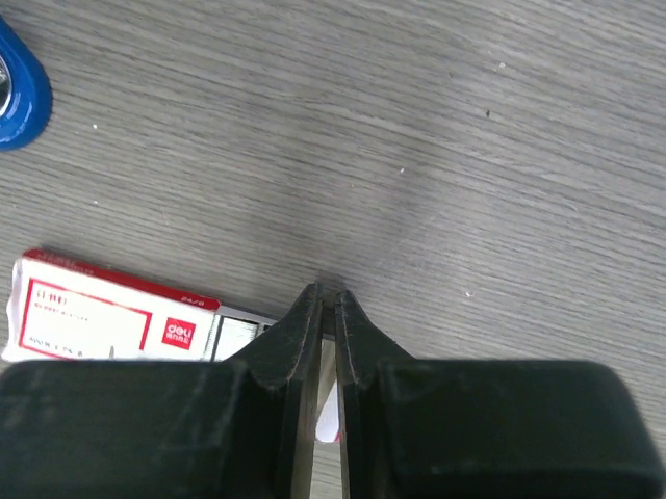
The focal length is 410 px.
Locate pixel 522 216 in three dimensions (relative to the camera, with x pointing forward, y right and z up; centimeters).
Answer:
(14.9, 6.9, 1.2)

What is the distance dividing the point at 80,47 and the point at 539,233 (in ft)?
0.564

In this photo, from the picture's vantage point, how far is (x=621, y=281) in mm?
156

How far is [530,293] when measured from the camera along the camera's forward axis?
15.5 cm

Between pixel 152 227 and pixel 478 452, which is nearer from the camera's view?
pixel 478 452

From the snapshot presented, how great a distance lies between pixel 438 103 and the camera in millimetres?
140

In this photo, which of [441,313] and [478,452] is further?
[441,313]

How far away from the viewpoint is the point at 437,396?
3.3cm

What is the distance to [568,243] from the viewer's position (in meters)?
0.152

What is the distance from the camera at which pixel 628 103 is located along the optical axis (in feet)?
0.469

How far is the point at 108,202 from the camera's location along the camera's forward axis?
143mm

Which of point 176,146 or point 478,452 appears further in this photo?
point 176,146

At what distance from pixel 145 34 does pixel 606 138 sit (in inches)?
6.43

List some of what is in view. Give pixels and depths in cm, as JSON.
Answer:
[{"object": "red-and-white box", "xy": [105, 313], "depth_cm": 13.8}]

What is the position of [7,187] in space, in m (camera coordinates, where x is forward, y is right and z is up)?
(0.140, -0.114, 0.021)

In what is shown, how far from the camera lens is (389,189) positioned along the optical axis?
0.146m

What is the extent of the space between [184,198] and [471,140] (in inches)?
4.07

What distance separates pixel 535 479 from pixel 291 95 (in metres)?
0.132
